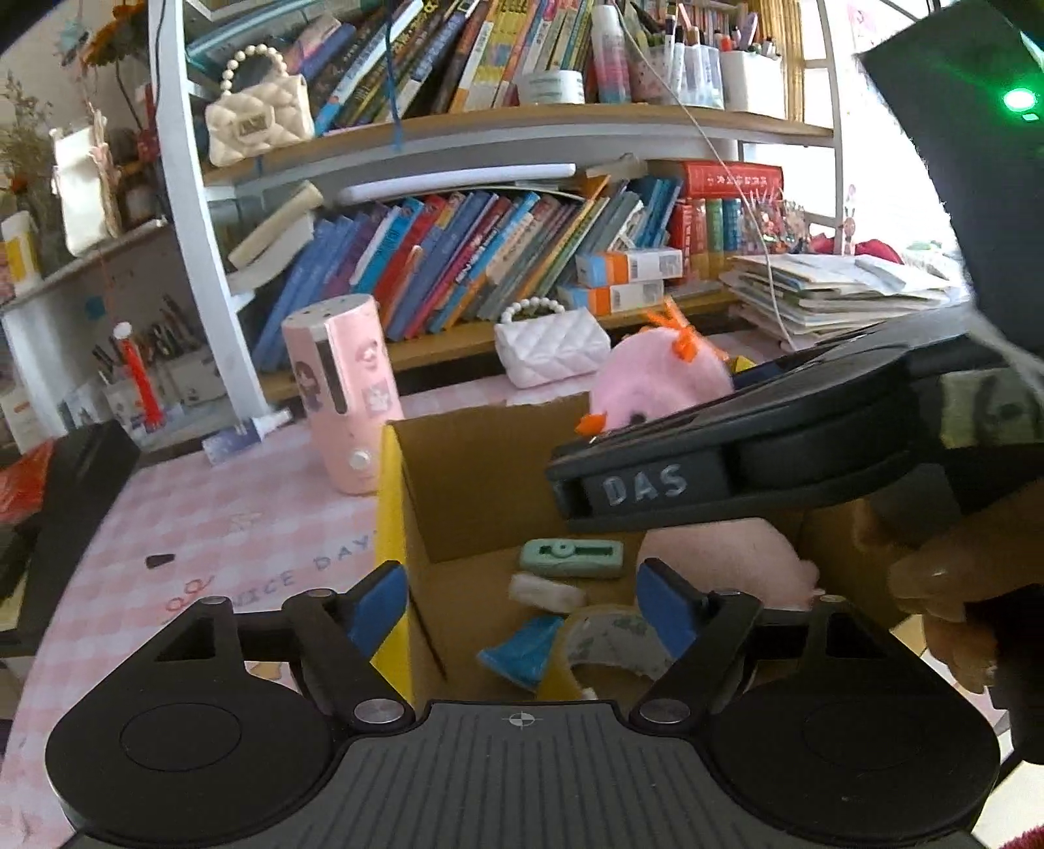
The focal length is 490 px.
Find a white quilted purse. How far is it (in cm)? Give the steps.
Pixel: (552, 343)
Opposite edges: (496, 350), (601, 327)
Span in pixels = √((601 − 496)² + (350 − 327)²) = 107 px
Actual span ≈ 13.1 cm
Distance = focal length × actual span ÷ span in pixels = 490 × 13.1 ÷ 107 = 60.0 cm
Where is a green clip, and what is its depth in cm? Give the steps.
Pixel: (571, 559)
Opposite edges: (519, 558), (624, 558)
Span in pixels = 624 − 519 = 105 px
Actual span ≈ 6.8 cm
Distance = focal length × actual span ÷ span in pixels = 490 × 6.8 ÷ 105 = 31.7 cm
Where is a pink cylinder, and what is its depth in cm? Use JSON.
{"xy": [343, 399], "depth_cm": 37.0}
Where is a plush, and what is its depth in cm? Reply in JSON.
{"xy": [660, 379], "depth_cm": 16.7}
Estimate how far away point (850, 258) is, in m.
0.584
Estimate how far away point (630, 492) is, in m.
0.100
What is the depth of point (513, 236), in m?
0.615
